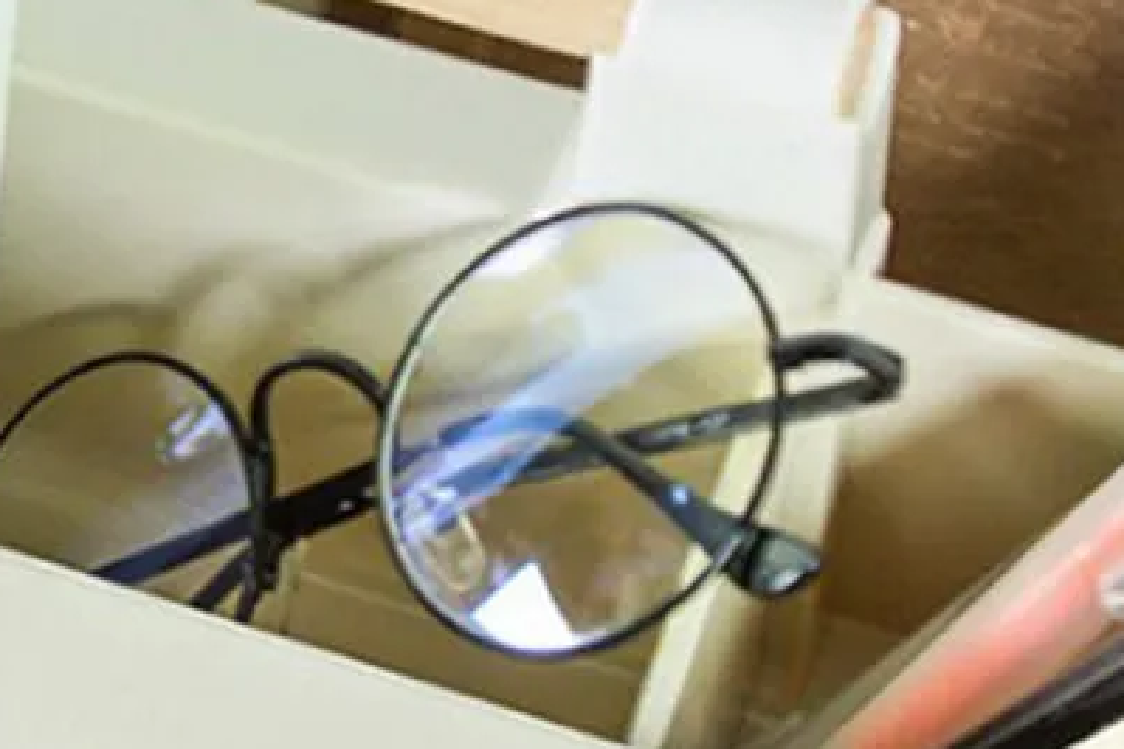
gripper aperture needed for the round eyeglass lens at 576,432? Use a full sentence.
For the round eyeglass lens at 576,432, the width is 1.9 in.
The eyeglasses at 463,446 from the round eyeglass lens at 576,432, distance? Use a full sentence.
The Euclidean distance from the eyeglasses at 463,446 to the round eyeglass lens at 576,432 measures 0.6 in.
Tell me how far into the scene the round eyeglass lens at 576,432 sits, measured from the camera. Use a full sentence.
The round eyeglass lens at 576,432 is at a depth of 29.4 in.
